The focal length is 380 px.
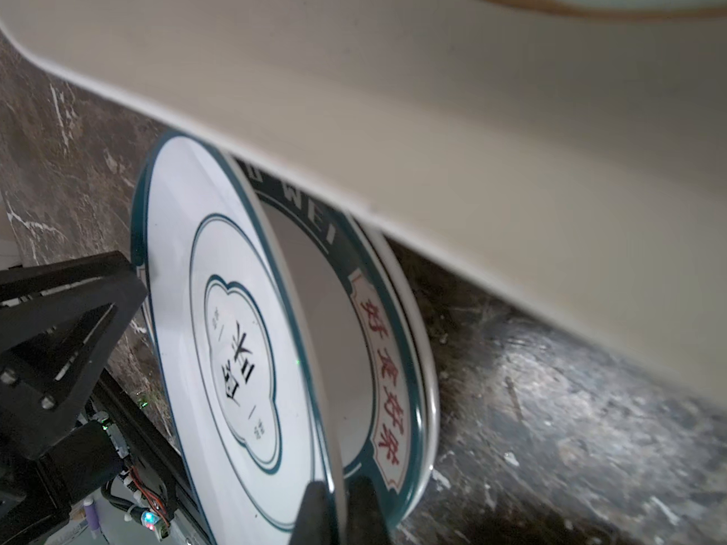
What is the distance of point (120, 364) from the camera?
13.63 inches

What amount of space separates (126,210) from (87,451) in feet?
0.873

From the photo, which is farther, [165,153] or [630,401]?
[165,153]

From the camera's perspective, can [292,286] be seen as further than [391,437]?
No

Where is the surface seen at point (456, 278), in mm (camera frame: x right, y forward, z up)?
(29, 121, -2)

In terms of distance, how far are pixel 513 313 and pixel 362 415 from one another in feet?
0.191

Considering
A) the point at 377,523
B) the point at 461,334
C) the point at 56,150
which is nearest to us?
the point at 377,523

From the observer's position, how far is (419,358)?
0.412ft

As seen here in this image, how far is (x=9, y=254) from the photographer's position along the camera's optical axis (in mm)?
501

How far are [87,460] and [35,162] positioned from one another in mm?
270

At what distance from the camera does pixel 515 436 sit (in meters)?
0.125

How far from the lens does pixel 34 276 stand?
172mm

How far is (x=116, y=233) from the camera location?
0.261 metres

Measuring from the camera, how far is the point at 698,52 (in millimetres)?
76

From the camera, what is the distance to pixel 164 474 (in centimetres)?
34.4

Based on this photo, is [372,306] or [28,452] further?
[28,452]

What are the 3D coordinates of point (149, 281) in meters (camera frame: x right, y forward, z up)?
(-0.115, 0.195, -0.004)

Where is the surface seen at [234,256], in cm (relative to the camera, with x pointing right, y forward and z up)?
(-4.6, 13.2, 0.5)

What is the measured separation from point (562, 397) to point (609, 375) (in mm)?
14

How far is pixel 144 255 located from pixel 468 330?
16.5cm

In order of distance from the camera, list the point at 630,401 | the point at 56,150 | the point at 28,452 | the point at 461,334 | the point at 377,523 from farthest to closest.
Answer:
the point at 56,150 → the point at 28,452 → the point at 461,334 → the point at 630,401 → the point at 377,523

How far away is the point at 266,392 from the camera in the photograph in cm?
13.2

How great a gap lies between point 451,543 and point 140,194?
20.0cm
